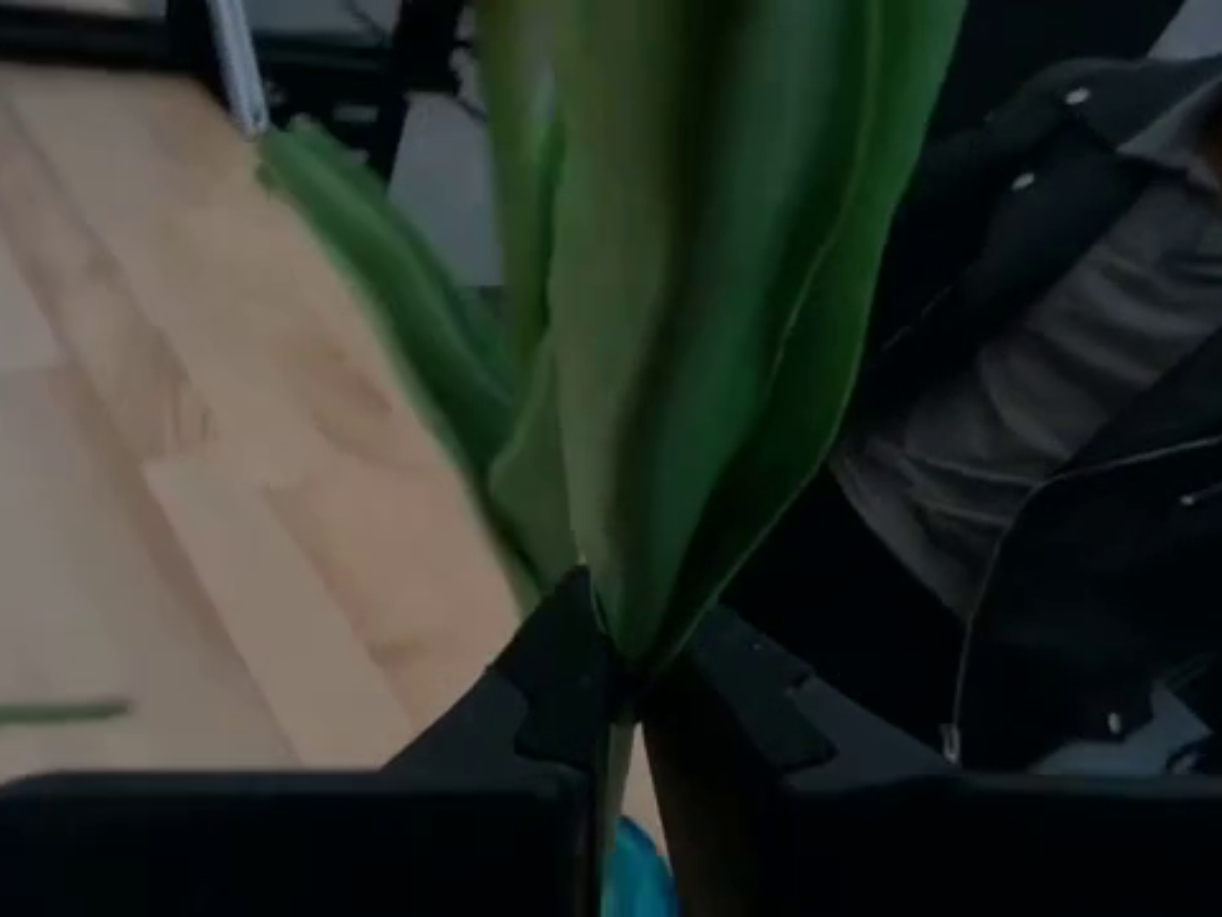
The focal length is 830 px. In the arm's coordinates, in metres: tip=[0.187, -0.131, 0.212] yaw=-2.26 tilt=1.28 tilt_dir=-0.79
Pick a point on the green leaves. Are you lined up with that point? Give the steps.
Green leaves: pixel (696, 309)
Where the gripper would land if it went straight down: (636, 609)
Gap right in the image ≈ -0.012 m (measured in the arm's xy plane; from this camera angle, the point appears right of the landing spot)
Gap up in the image ≈ -0.009 m (measured in the arm's xy plane; from this camera angle, the point appears above the landing spot)
Image right, in the arm's axes = (cos(yaw), sin(yaw)) = (cos(-2.26), sin(-2.26)) = (-0.636, -0.772)
Image up, in the arm's axes = (-sin(yaw), cos(yaw)) = (0.772, -0.636)
Move = gap right × image right + gap up × image up = -0.012 × (-0.636, -0.772) + (-0.009) × (0.772, -0.636) = (0.001, 0.015) m
Target = tip + move = (0.187, -0.131) + (0.001, 0.015) = (0.188, -0.116) m
Length of the move = √(0.001² + 0.015²) = 0.015 m
Lined up (within 0.02 m)? 0.015 < 0.02, so yes
